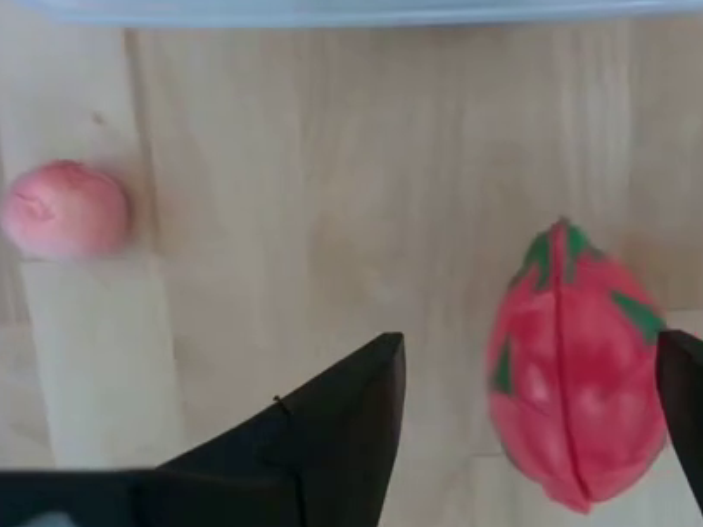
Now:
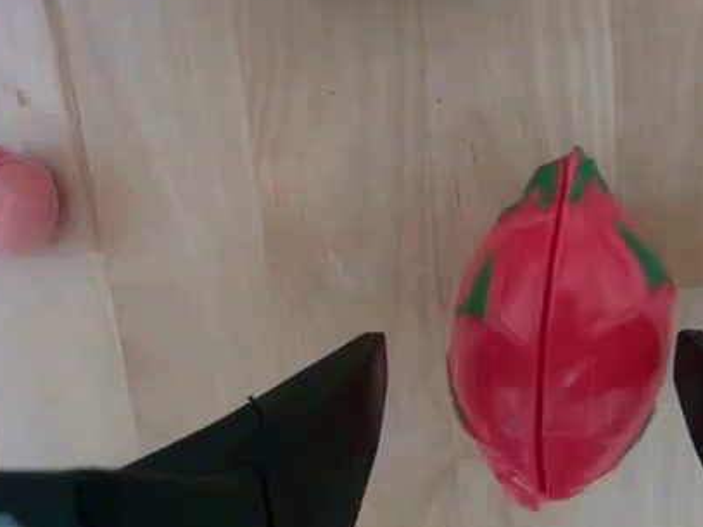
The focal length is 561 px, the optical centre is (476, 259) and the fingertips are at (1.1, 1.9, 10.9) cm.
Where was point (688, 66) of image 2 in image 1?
[694, 115]
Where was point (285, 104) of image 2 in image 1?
[336, 136]
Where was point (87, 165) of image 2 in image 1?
[153, 180]
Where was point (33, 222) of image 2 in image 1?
[108, 230]
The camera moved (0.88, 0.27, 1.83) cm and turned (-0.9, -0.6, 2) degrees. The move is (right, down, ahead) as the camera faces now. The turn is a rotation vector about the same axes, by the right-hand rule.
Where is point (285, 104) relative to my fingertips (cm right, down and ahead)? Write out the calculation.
Same point in image 1: (336, 136)
Lens distortion: small
Without the rotation = (336, 136) rotated by (0.9, 0.6, -2) degrees = (337, 132)
Parallax in x = 337 - 285 = 52 px
Pixels from centre = 337 - 476 = -139 px
Depth = (focal length * move right - pixels from centre * move ahead) / parallax = (561 * 0.88 - (-139) * 1.83) / 52 = (493.68 - (-254.37)) / 52 = 748.05 / 52 = 14.4 cm
Right of the camera = (x - centre x) * depth / focal length = (285 - 476) * 14.4 / 561 = -4.9 cm
Down from the camera = (y - centre y) * depth / focal length = (104 - 259) * 14.4 / 561 = -4.0 cm
From the fingertips = (right, down, depth) - fingertips = (-4.9, -4.0, 14.4) - (1.1, 1.9, 10.9) = (-6.0, -5.9, 3.5) cm
Would the fingertips close on that exact spot? no
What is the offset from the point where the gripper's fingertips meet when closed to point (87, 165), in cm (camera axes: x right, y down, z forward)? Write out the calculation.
Same point in image 1: (153, 180)
Lens distortion: small
Without the rotation = (153, 180) rotated by (0.9, 0.6, -2) degrees = (157, 183)
Parallax in x = 157 - 87 = 70 px
Pixels from centre = 157 - 476 = -319 px
Depth = (focal length * move right - pixels from centre * move ahead) / parallax = (561 * 0.88 - (-319) * 1.83) / 70 = (493.68 - (-583.77)) / 70 = 1077.45 / 70 = 15.4 cm
Right of the camera = (x - centre x) * depth / focal length = (87 - 476) * 15.4 / 561 = -10.7 cm
Down from the camera = (y - centre y) * depth / focal length = (165 - 259) * 15.4 / 561 = -2.6 cm
From the fingertips = (right, down, depth) - fingertips = (-10.7, -2.6, 15.4) - (1.1, 1.9, 10.9) = (-11.8, -4.5, 4.5) cm
Would the fingertips close on that exact spot? no
